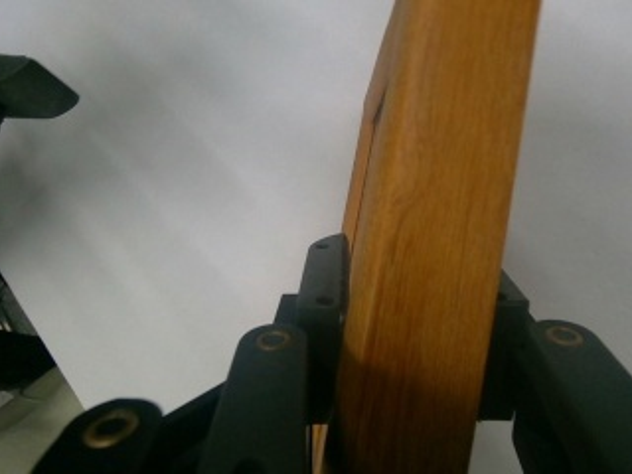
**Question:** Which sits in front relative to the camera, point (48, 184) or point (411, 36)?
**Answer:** Point (411, 36).

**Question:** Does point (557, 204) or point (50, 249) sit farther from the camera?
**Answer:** Point (50, 249).

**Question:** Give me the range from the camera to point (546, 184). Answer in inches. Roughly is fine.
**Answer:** About 6 inches.

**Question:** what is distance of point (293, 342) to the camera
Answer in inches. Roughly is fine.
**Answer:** About 3 inches.

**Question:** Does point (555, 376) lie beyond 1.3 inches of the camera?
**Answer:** Yes.

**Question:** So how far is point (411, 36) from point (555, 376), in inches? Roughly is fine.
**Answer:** About 2 inches.

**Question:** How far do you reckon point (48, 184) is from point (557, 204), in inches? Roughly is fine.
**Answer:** About 11 inches.

